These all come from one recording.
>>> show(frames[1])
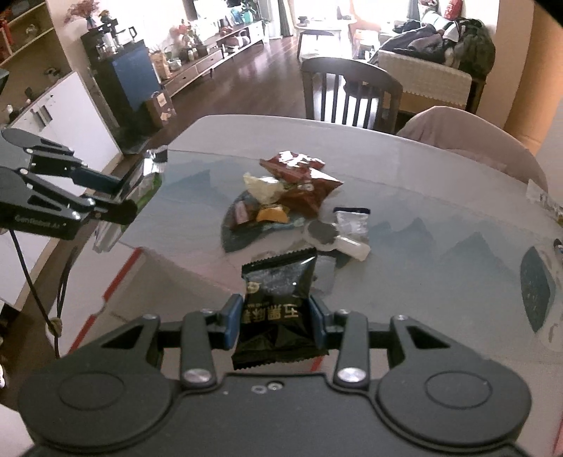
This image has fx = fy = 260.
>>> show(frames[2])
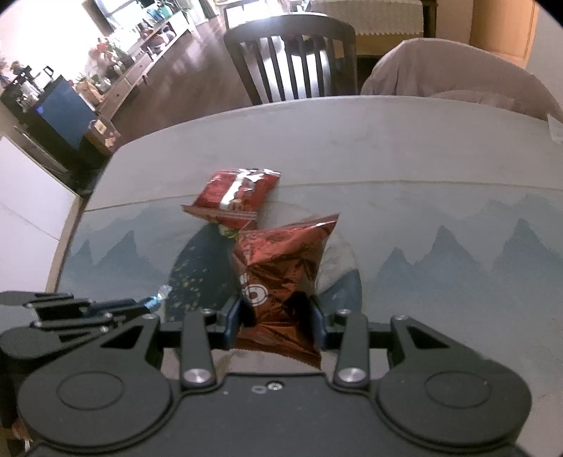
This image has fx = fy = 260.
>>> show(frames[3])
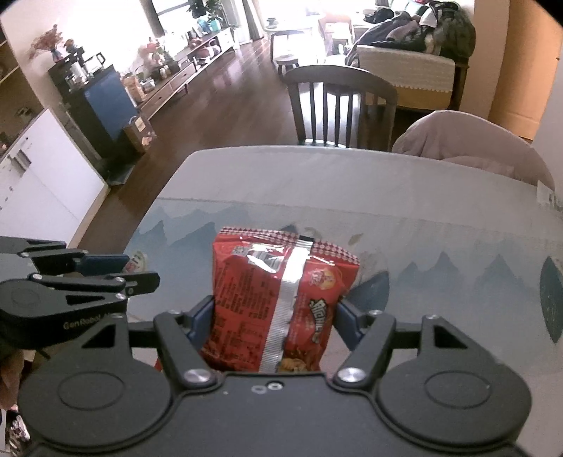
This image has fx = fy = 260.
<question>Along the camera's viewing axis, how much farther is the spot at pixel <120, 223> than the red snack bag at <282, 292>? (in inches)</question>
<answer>The spot at pixel <120, 223> is 61.8in farther back.</answer>
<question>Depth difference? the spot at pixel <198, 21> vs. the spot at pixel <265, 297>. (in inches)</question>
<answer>Close to 105.1in.</answer>
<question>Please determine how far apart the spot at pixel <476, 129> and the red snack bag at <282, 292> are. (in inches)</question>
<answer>About 26.7in apart.</answer>
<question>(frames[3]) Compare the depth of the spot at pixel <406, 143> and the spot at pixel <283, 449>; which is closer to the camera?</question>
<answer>It's the spot at pixel <283, 449>.</answer>
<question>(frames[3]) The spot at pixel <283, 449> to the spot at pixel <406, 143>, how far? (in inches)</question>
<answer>The distance is about 30.6in.</answer>
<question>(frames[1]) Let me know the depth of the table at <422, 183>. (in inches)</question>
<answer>Depth: 18.7in.</answer>
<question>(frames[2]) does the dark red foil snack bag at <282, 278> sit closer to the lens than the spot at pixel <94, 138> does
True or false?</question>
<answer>true</answer>
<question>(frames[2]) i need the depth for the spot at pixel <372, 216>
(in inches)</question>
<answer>It's roughly 11.6in from the lens.</answer>
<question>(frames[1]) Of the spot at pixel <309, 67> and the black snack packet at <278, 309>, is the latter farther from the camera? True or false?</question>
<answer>false</answer>
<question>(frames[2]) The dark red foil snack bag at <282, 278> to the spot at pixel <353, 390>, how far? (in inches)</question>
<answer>I'd say 2.9in.</answer>
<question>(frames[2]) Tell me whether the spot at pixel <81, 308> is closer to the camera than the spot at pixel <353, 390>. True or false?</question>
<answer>false</answer>
